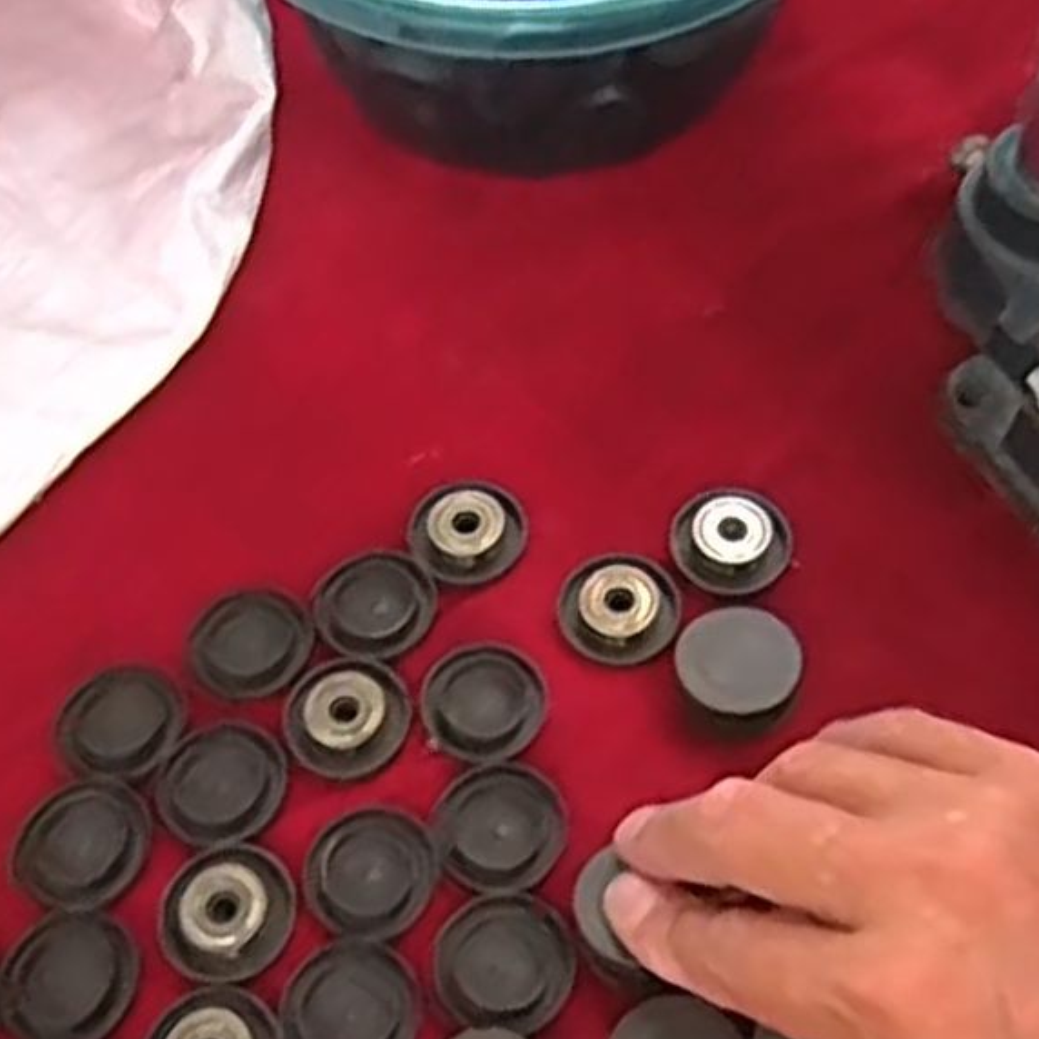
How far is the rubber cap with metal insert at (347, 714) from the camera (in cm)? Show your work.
Edge pixels: (282, 720), (411, 720)
Actual span ≈ 3.4 cm
Apparent span = 411 - 282 = 129 px
Focal length ≈ 1410 px
Depth = focal length · actual span / apparent span = 1410 · 3.4 / 129 = 37.2 cm
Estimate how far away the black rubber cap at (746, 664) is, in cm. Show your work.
Edge pixels: (672, 661), (803, 661)
Actual span ≈ 3.5 cm
Apparent span = 803 - 672 = 131 px
Depth = focal length · actual span / apparent span = 1410 · 3.5 / 131 = 37.7 cm
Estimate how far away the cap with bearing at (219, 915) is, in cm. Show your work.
Edge pixels: (229, 848), (229, 984)
Actual span ≈ 3.4 cm
Apparent span = 984 - 848 = 136 px
Depth = focal length · actual span / apparent span = 1410 · 3.4 / 136 = 35.2 cm
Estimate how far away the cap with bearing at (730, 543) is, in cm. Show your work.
Edge pixels: (668, 543), (792, 543)
Actual span ≈ 3.5 cm
Apparent span = 792 - 668 = 124 px
Depth = focal length · actual span / apparent span = 1410 · 3.5 / 124 = 39.8 cm
